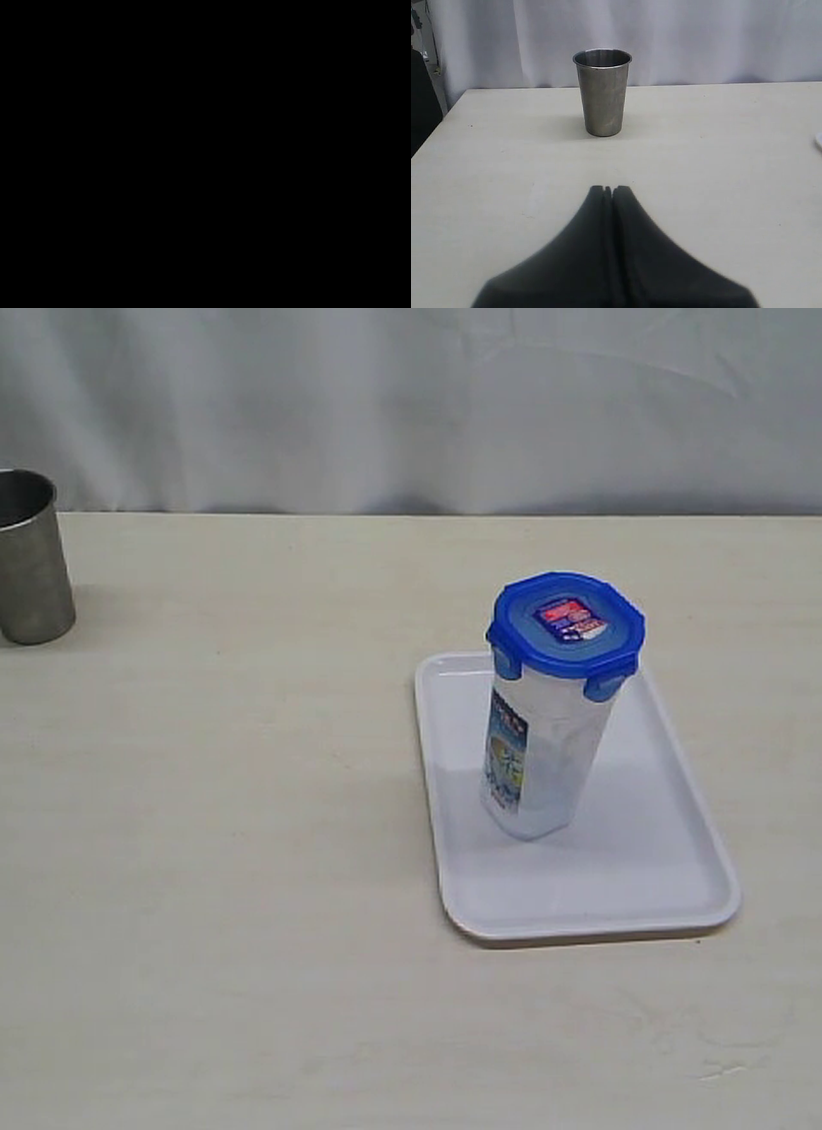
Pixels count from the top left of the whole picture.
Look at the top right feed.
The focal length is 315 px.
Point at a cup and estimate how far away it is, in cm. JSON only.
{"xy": [602, 93], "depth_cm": 47.1}
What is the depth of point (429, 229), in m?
0.355
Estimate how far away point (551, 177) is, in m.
0.432
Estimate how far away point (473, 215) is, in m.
0.373
